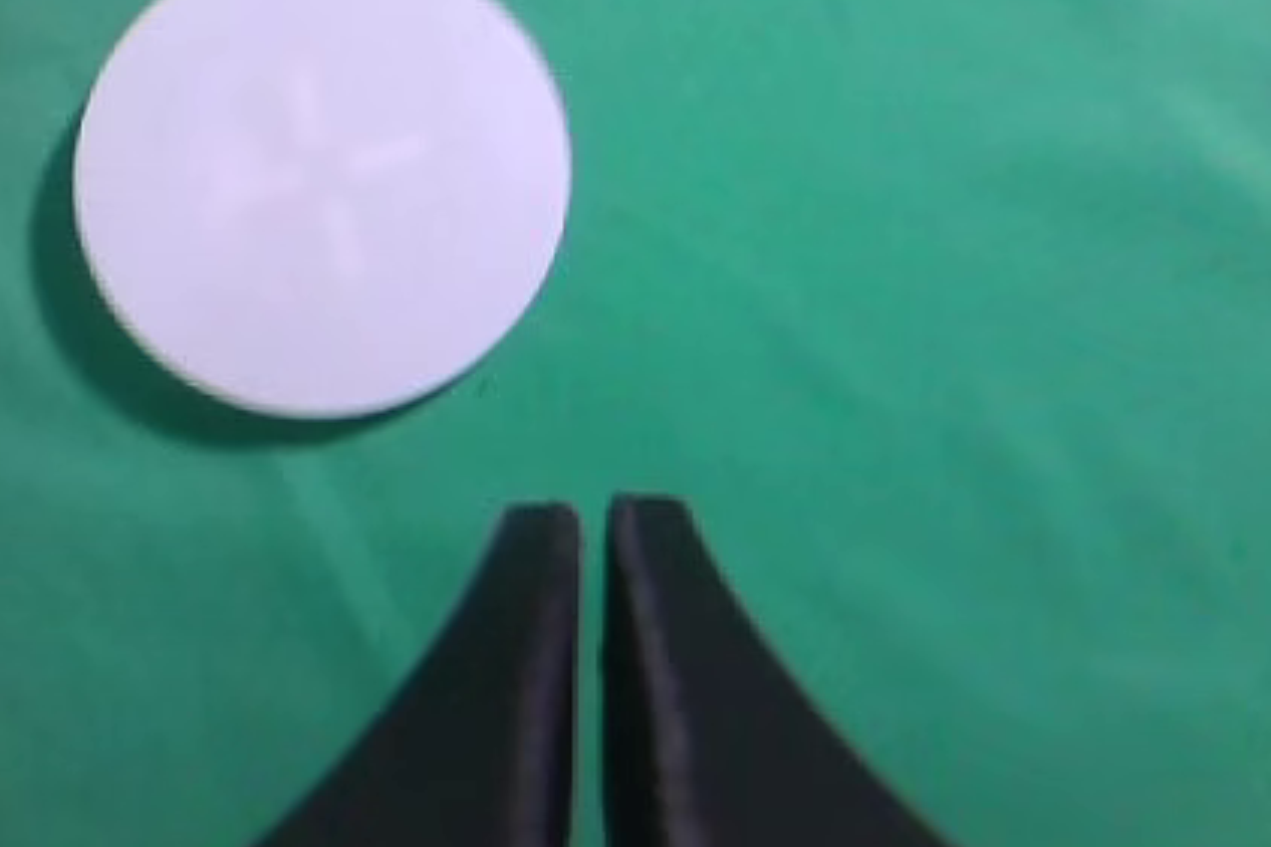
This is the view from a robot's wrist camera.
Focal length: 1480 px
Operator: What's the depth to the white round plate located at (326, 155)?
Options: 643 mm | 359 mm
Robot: 359 mm
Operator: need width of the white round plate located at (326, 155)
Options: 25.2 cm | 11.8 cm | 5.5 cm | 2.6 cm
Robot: 11.8 cm
